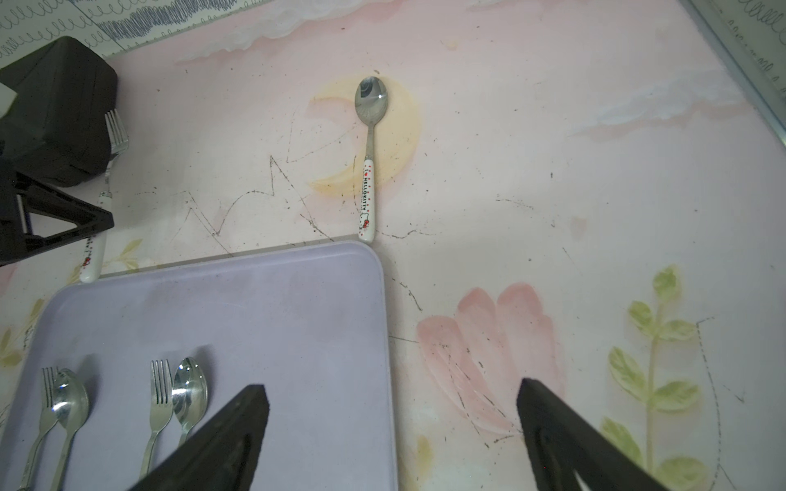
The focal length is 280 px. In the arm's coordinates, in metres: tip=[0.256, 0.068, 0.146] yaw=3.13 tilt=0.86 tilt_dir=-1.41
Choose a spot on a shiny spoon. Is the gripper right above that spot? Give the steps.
Shiny spoon: pixel (372, 93)
Spot straight below the gripper: (423, 376)
Gap right in the image ≈ -0.041 m
Gap up in the image ≈ 0.253 m
Image right, in the arm's axes = (cos(yaw), sin(yaw)) = (cos(3.13), sin(3.13)) = (-1.000, 0.012)
Image up, in the arm's axes = (-sin(yaw), cos(yaw)) = (-0.012, -1.000)
Move = gap right × image right + gap up × image up = -0.041 × (-1.000, 0.012) + 0.253 × (-0.012, -1.000) = (0.038, -0.253) m
Target = tip + move = (0.256, 0.068) + (0.038, -0.253) = (0.294, -0.185) m
Distance to move = √(0.038² + (-0.253)²) = 0.256 m
Lined up (within 0.02 m)? 0.256 ≥ 0.02, so no
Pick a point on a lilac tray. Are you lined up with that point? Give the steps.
Lilac tray: pixel (276, 319)
Spot straight below the gripper: (423, 376)
Gap right in the image ≈ -0.132 m
Gap up in the image ≈ 0.042 m
Image right, in the arm's axes = (cos(yaw), sin(yaw)) = (cos(3.13), sin(3.13)) = (-1.000, 0.012)
Image up, in the arm's axes = (-sin(yaw), cos(yaw)) = (-0.012, -1.000)
Move = gap right × image right + gap up × image up = -0.132 × (-1.000, 0.012) + 0.042 × (-0.012, -1.000) = (0.131, -0.044) m
Target = tip + move = (0.256, 0.068) + (0.131, -0.044) = (0.387, 0.024) m
Distance to move = √(0.131² + (-0.044)²) = 0.138 m
Lined up (within 0.02 m)? 0.138 ≥ 0.02, so no
